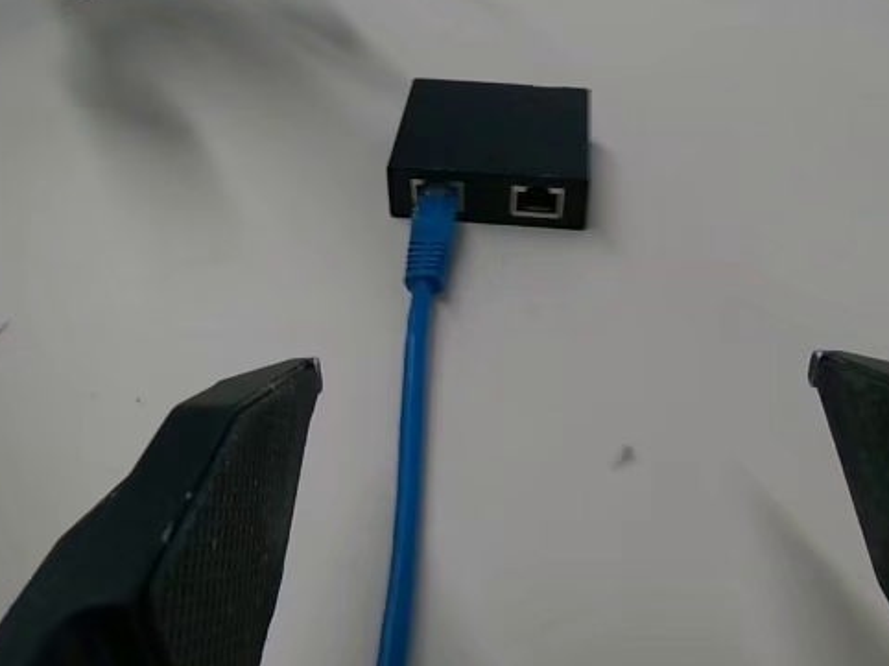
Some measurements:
In reality, the small black box near 509,146 is 5.3 centimetres wide.
